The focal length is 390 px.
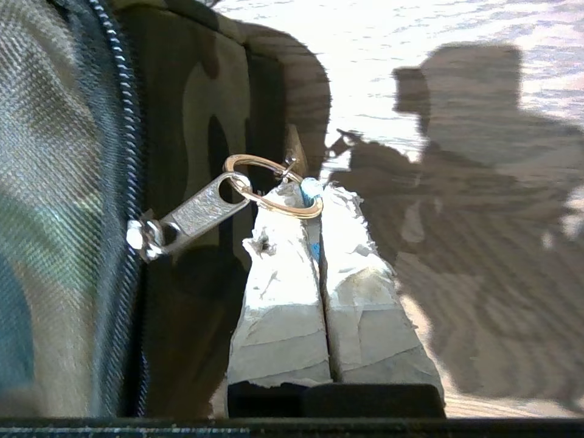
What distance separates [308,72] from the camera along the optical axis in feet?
0.790

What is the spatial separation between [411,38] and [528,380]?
23.3 centimetres

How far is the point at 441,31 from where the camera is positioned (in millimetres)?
221

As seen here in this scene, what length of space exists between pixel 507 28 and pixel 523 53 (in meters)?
0.016

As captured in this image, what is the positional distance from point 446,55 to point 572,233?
0.423 ft

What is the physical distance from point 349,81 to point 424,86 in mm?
43

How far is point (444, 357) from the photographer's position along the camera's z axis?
0.898 ft

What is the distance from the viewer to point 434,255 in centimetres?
25.6

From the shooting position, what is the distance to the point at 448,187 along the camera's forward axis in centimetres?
24.4

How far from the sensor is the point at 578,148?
0.737 feet

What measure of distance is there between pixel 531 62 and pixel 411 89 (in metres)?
0.063

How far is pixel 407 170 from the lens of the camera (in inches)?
9.69

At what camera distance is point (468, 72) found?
22.4 cm

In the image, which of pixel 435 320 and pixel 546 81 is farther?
pixel 435 320

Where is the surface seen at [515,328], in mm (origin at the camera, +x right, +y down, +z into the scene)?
(145, 72, 259)

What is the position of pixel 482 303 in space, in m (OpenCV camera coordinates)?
(0.124, 0.055, 0.259)

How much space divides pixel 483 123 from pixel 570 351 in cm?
15.8

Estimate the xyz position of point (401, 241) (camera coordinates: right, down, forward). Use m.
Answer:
(0.071, 0.015, 0.258)

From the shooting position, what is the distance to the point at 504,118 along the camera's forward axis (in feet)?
0.746
